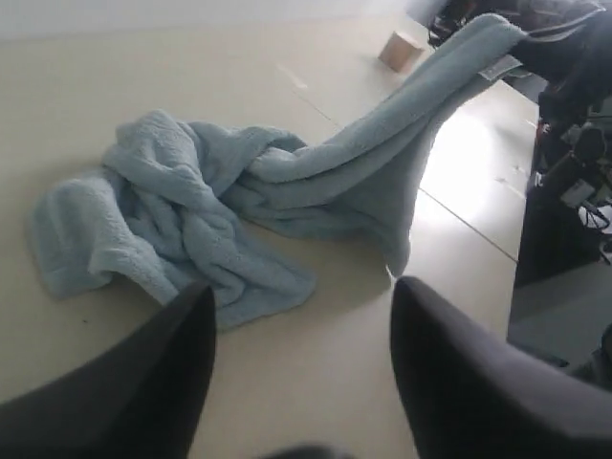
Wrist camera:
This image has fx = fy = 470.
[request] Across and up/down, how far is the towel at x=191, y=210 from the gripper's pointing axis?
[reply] left by 106 mm, then down by 83 mm
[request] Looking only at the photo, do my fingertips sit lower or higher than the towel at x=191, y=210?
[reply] lower
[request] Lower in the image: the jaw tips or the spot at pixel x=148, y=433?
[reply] the spot at pixel x=148, y=433
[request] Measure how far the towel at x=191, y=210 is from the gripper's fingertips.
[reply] approximately 334 mm
